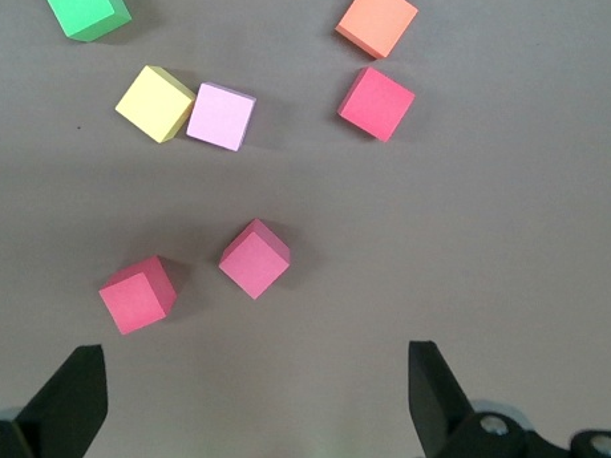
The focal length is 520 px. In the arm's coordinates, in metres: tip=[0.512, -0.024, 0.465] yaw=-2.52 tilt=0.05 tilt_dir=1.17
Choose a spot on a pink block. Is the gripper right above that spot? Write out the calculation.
Pink block: at (257, 256)
Where the gripper would land: (293, 160)
Error right in the image ≈ -0.043 m
Error up in the image ≈ -0.103 m
Image right, in the arm's axes = (cos(yaw), sin(yaw)) = (cos(-2.52), sin(-2.52)) = (-0.813, -0.582)
Image up, in the arm's axes = (-sin(yaw), cos(yaw)) = (0.582, -0.813)
Move = error right × image right + error up × image up = -0.043 × (-0.813, -0.582) + (-0.103) × (0.582, -0.813) = (-0.025, 0.109) m
Goal = tip + move = (0.512, -0.024) + (-0.025, 0.109) = (0.487, 0.085) m
Distance to move = √((-0.025)² + 0.109²) = 0.112 m
Lined up (within 0.02 m)? 0.112 ≥ 0.02, so no
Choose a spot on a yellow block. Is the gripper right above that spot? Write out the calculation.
Yellow block: at (157, 102)
Where the gripper would land: (293, 160)
Error right in the image ≈ -0.147 m
Error up in the image ≈ 0.073 m
Image right, in the arm's axes = (cos(yaw), sin(yaw)) = (cos(-2.52), sin(-2.52)) = (-0.813, -0.582)
Image up, in the arm's axes = (-sin(yaw), cos(yaw)) = (0.582, -0.813)
Move = error right × image right + error up × image up = -0.147 × (-0.813, -0.582) + 0.073 × (0.582, -0.813) = (0.162, 0.026) m
Goal = tip + move = (0.512, -0.024) + (0.162, 0.026) = (0.674, 0.002) m
Distance to move = √(0.162² + 0.026²) = 0.164 m
Lined up (within 0.02 m)? 0.164 ≥ 0.02, so no
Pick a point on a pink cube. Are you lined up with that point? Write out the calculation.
Pink cube: at (375, 104)
Where the gripper would land: (293, 160)
Error right in the image ≈ 0.090 m
Error up in the image ≈ 0.067 m
Image right, in the arm's axes = (cos(yaw), sin(yaw)) = (cos(-2.52), sin(-2.52)) = (-0.813, -0.582)
Image up, in the arm's axes = (-sin(yaw), cos(yaw)) = (0.582, -0.813)
Move = error right × image right + error up × image up = 0.090 × (-0.813, -0.582) + 0.067 × (0.582, -0.813) = (-0.034, -0.107) m
Goal = tip + move = (0.512, -0.024) + (-0.034, -0.107) = (0.478, -0.131) m
Distance to move = √((-0.034)² + (-0.107)²) = 0.112 m
Lined up (within 0.02 m)? 0.112 ≥ 0.02, so no
